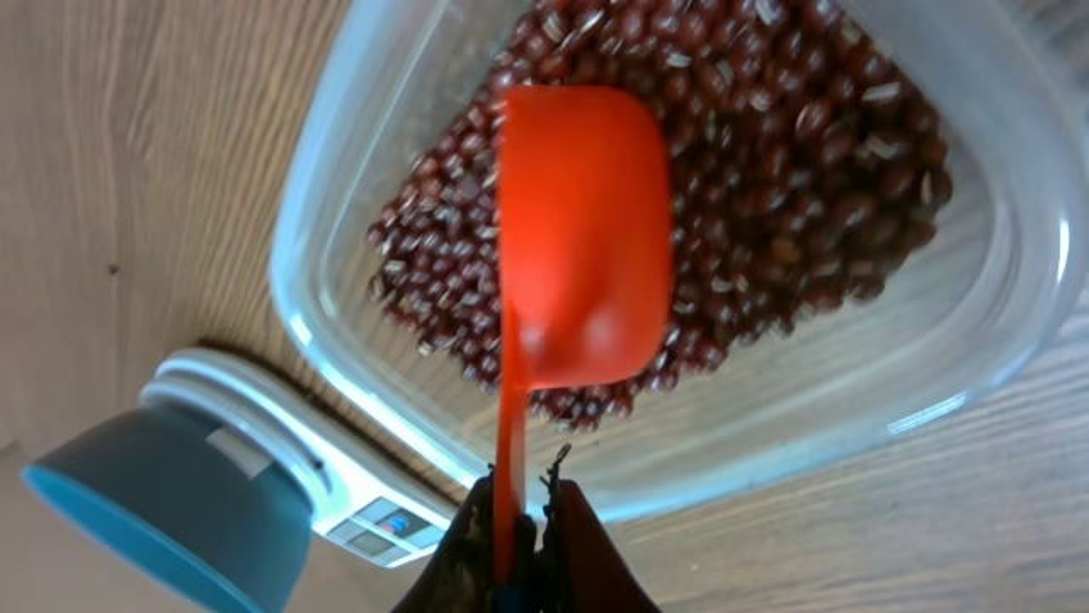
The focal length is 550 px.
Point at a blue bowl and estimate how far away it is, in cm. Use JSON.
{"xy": [201, 521], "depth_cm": 27.7}
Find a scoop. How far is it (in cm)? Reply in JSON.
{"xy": [584, 171], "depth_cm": 8.8}
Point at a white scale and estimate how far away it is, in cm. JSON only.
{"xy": [383, 518], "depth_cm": 37.0}
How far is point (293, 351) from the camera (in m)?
0.32
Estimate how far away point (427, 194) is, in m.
0.15
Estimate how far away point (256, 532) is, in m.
0.30
